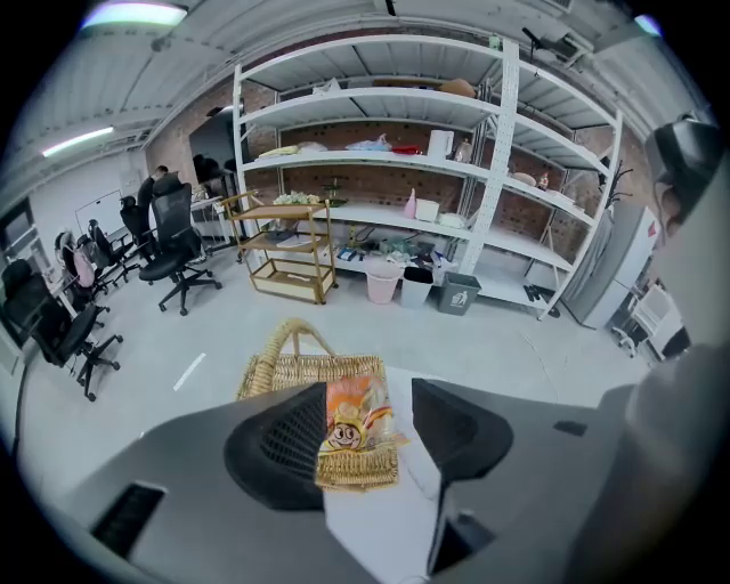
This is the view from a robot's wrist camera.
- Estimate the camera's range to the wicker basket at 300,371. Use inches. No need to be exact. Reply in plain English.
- The depth of the wicker basket at 300,371 is 9in.
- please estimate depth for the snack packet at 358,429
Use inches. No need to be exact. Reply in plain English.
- In camera coordinates, the snack packet at 358,429 has a depth of 7in.
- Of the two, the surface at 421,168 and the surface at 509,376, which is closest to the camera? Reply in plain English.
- Of the surface at 509,376 and the surface at 421,168, the one nearer the lens is the surface at 509,376.
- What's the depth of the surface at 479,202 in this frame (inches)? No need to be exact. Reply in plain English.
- The z-distance from the camera to the surface at 479,202 is 54in.
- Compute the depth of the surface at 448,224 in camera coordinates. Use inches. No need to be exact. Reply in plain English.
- The z-distance from the camera to the surface at 448,224 is 42in.
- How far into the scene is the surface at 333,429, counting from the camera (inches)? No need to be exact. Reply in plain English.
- From the viewpoint of this photo, the surface at 333,429 is 7in away.
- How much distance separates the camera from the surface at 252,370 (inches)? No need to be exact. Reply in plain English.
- The scene depth at the surface at 252,370 is 8in.
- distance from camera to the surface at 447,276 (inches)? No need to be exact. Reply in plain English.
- The surface at 447,276 is at a depth of 46in.
